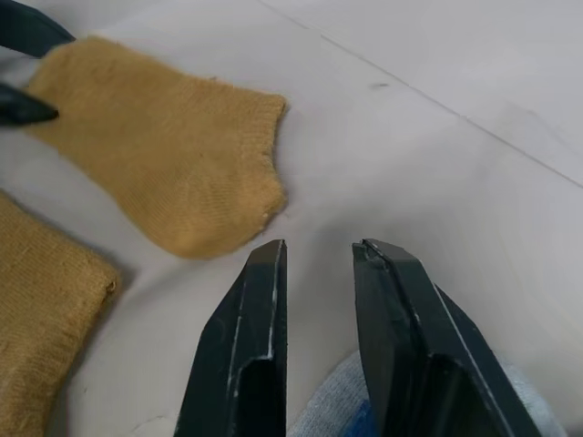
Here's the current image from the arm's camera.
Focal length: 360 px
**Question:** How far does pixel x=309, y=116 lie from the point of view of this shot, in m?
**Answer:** roughly 0.184m

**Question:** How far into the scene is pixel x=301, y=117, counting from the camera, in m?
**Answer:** roughly 0.184m

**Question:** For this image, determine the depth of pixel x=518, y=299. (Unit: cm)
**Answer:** roughly 12.3cm

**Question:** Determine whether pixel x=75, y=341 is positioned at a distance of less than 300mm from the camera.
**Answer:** yes

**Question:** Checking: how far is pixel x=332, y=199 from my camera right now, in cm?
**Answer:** roughly 15.2cm

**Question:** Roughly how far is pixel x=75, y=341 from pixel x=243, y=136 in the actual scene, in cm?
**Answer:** roughly 10.6cm

